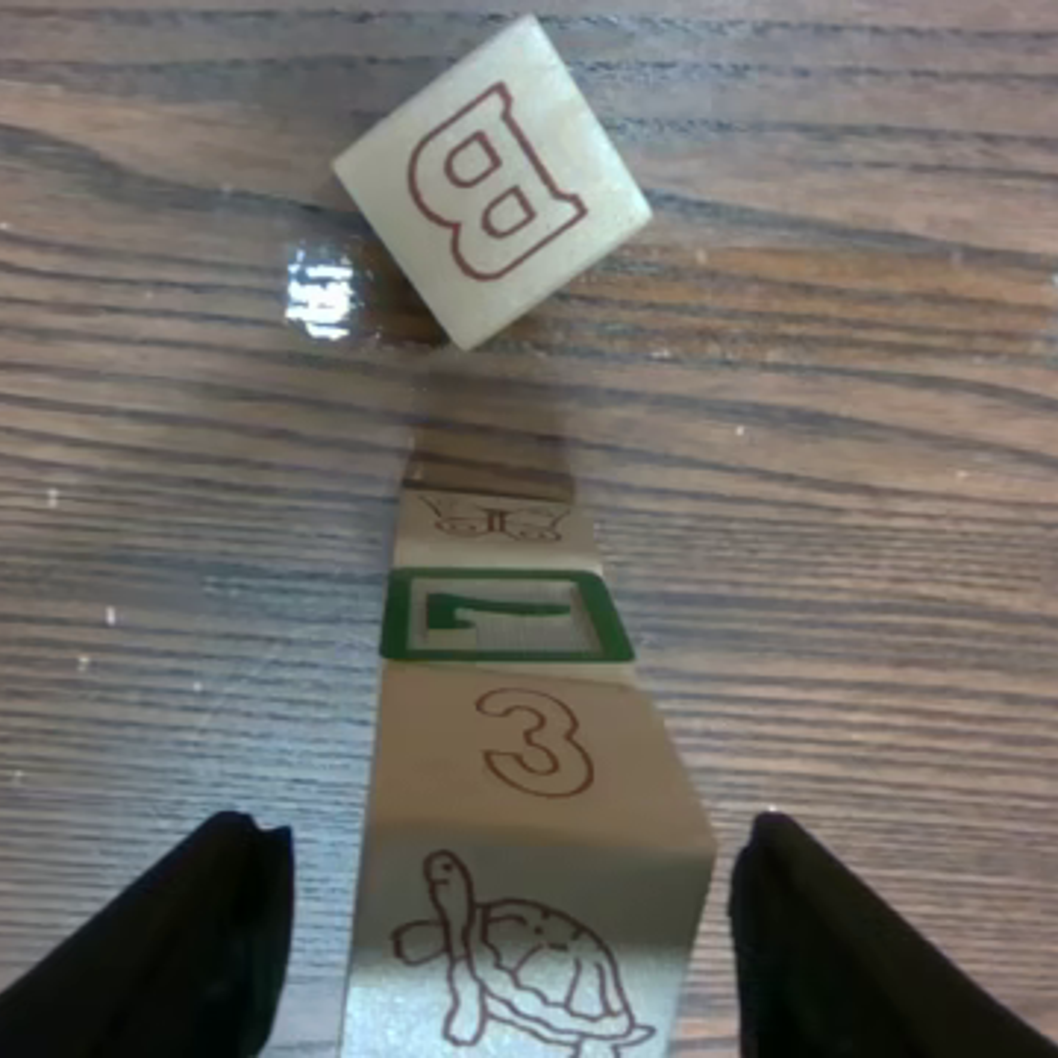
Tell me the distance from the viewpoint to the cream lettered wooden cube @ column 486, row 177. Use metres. 0.12
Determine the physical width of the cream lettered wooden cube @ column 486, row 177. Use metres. 0.03
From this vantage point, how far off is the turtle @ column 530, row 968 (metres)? 0.08
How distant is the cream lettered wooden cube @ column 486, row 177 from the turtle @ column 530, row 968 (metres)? 0.09
